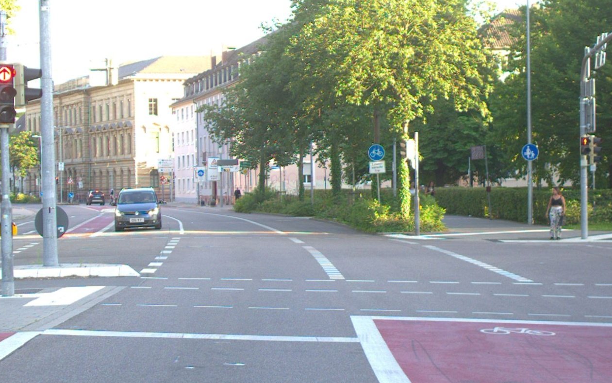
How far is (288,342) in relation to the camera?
16445 millimetres

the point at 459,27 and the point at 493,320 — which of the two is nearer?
the point at 493,320

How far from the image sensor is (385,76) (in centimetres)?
5756

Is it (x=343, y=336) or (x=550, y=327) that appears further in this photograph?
(x=550, y=327)

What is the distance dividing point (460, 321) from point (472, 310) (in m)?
1.91

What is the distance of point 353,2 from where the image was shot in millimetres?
55135

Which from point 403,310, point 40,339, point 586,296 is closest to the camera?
point 40,339

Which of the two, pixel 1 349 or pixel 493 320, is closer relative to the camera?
pixel 1 349

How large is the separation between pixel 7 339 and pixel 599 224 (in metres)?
35.4

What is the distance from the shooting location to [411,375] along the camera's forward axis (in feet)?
45.4

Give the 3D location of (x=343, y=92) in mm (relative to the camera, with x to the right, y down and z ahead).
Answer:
(1300, -3434, 58418)

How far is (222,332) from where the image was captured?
1744 cm

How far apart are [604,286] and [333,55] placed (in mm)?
29915

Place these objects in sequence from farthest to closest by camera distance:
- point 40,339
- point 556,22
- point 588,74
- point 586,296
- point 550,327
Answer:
point 556,22, point 588,74, point 586,296, point 550,327, point 40,339

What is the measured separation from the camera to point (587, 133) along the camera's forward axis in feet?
197

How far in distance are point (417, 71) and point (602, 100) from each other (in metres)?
6.97

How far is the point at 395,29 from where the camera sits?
5724 centimetres

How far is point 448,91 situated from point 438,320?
116 ft

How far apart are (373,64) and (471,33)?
375 centimetres

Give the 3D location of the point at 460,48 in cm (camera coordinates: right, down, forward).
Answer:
(497, -456, 5390)

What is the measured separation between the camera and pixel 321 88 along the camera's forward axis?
66.5 meters

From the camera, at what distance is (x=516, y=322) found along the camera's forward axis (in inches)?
778

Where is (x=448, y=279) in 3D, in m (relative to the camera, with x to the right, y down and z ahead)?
(2.50, 1.52, 29.22)
